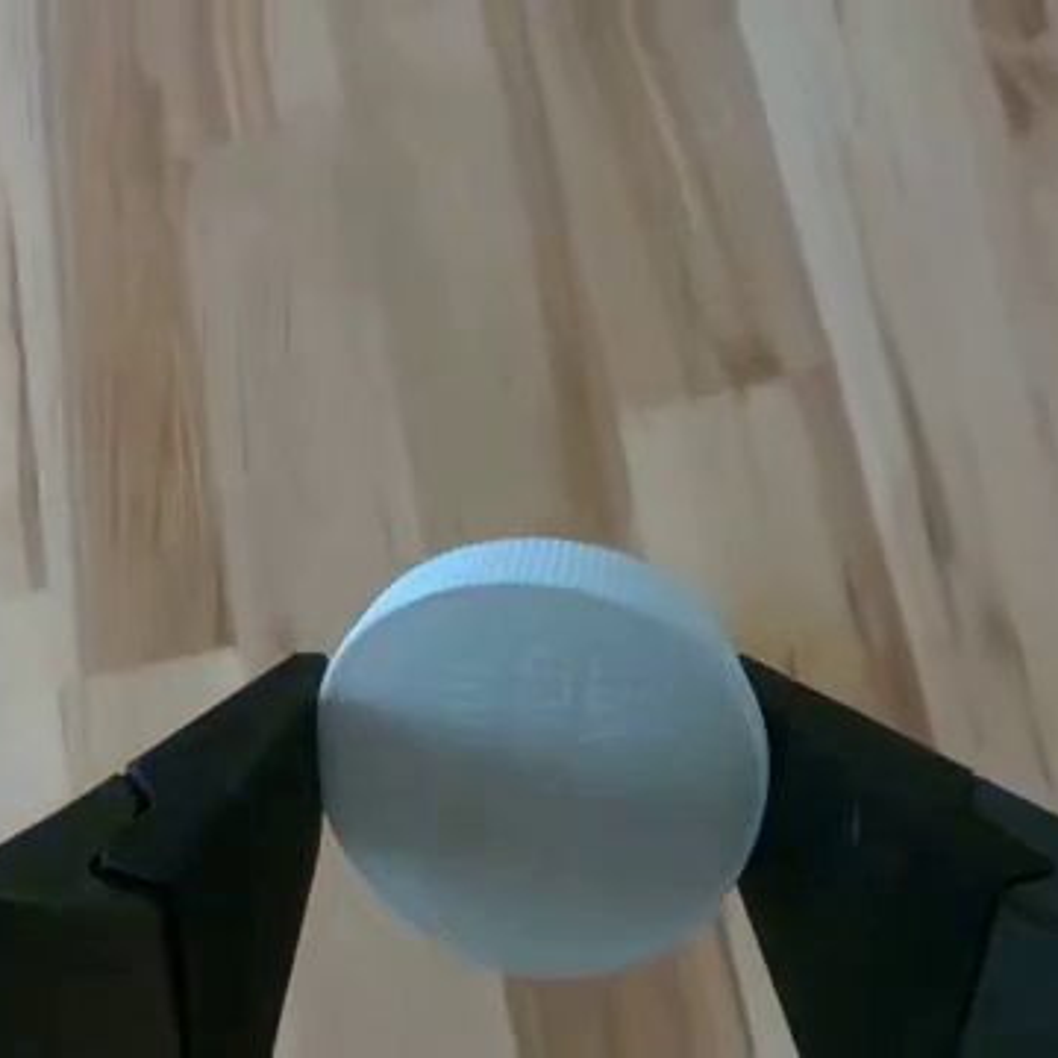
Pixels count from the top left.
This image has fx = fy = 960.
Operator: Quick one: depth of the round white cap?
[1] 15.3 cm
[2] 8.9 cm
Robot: [2]
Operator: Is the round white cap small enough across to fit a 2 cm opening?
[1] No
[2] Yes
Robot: [1]
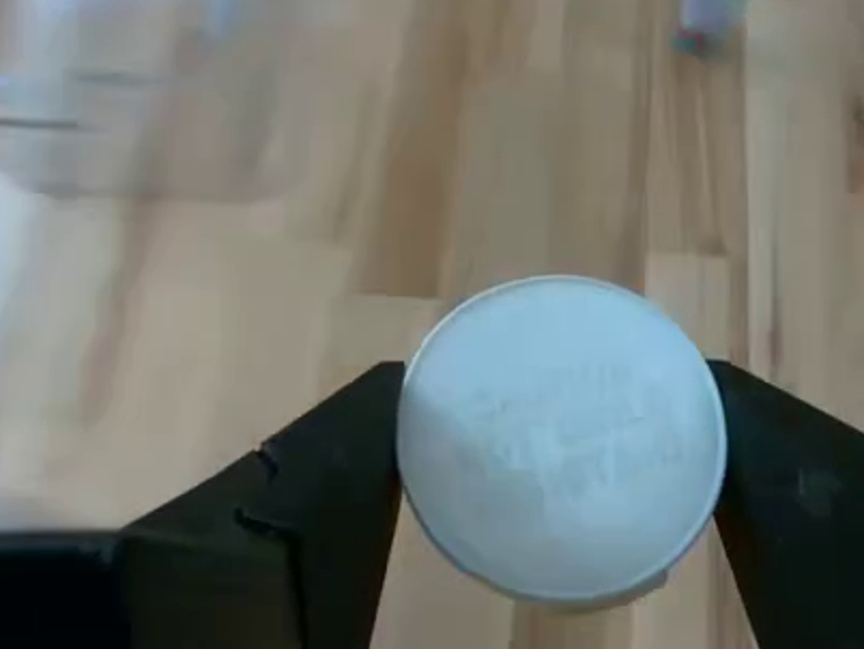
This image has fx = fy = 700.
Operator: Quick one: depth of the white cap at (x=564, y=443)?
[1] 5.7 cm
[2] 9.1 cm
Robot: [2]
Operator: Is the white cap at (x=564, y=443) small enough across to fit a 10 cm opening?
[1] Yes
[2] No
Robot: [1]
